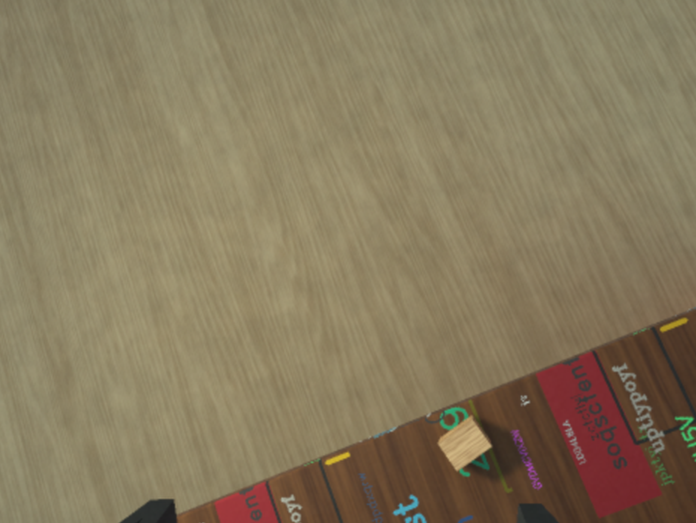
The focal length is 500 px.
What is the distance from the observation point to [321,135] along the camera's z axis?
119.4cm

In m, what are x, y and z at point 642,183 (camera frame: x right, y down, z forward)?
(0.624, -0.165, 0.993)

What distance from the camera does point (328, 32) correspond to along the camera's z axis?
1.238m

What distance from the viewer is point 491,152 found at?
1086 millimetres

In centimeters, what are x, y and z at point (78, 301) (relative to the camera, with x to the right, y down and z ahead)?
(-63.3, 10.1, 126.8)

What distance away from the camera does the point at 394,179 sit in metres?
1.130

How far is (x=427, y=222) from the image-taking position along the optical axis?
43.04 inches

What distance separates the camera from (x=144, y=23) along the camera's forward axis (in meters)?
1.367

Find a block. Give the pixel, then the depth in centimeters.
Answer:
(464, 442), 35.6 centimeters

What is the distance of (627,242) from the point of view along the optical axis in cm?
97.9

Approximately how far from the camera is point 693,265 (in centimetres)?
93.8

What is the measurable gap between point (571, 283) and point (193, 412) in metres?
0.877
